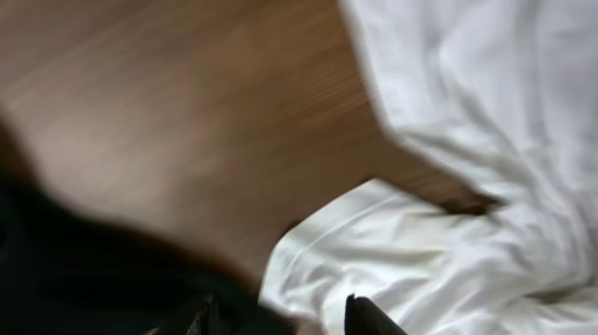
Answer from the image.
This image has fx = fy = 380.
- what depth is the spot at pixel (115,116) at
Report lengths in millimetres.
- 337 mm
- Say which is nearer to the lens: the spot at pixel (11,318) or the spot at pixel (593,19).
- The spot at pixel (593,19)
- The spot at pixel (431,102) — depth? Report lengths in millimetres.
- 291 mm
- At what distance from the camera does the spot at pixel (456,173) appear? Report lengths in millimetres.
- 307 mm
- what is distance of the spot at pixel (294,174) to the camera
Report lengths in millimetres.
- 325 mm
